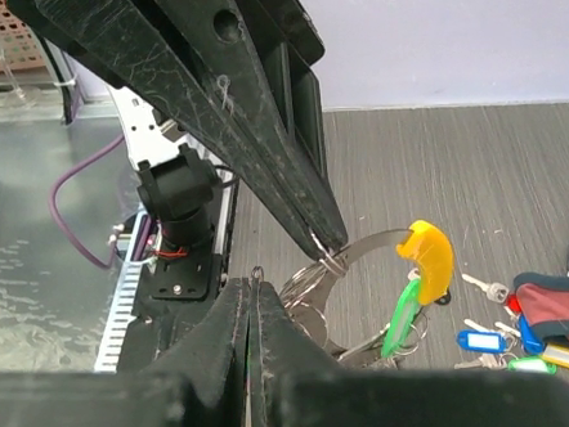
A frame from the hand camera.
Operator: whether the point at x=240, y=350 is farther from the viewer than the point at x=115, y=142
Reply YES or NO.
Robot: NO
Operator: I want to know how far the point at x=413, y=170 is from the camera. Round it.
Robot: 28 inches
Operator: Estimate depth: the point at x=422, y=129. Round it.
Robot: 30 inches
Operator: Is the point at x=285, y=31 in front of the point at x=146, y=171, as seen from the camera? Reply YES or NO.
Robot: YES
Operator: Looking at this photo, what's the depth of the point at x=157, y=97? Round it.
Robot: 6 inches
